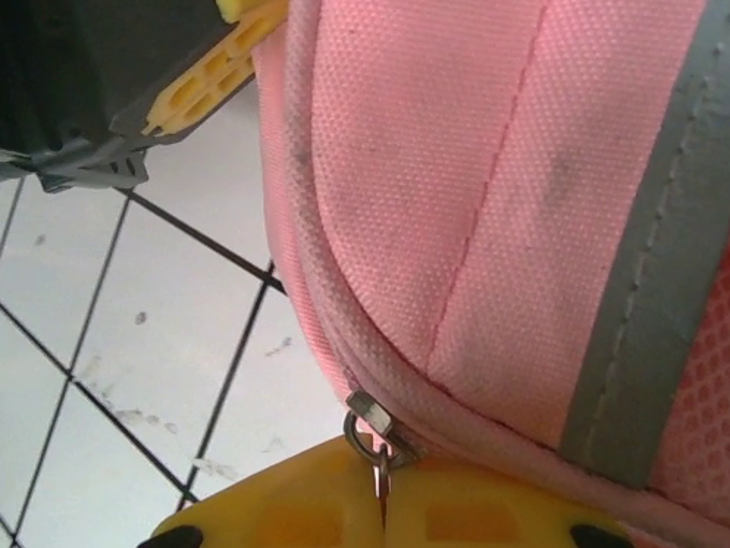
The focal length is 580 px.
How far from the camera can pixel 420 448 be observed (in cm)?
8.0

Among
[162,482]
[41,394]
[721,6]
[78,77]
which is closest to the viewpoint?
[721,6]

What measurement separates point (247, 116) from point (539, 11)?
0.606ft

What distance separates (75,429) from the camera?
29.4 centimetres

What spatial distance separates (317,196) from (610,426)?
49 millimetres

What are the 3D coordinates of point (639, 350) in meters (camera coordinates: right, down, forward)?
(0.034, 0.009, 0.071)

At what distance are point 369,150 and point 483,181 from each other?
0.016m

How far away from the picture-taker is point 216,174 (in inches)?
9.88

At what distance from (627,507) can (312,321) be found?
4.9 centimetres

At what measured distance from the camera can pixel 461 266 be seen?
0.080 meters

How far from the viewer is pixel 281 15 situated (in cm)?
13.9

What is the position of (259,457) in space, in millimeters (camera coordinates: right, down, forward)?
(-41, 71, 229)

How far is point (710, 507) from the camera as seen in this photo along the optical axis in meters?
0.072

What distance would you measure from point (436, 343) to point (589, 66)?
0.041 metres

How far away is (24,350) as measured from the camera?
324 mm

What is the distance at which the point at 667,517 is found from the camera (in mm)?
71

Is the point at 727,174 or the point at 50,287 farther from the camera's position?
the point at 50,287

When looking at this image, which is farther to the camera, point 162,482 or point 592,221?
point 162,482

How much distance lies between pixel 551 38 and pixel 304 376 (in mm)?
167

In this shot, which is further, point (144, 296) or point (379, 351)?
point (144, 296)

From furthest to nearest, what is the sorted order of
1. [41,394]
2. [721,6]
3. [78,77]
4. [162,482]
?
[41,394] > [162,482] > [78,77] > [721,6]

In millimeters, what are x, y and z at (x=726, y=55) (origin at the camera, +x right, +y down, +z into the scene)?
(43, -26, 67)

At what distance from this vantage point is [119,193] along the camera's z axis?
286 millimetres
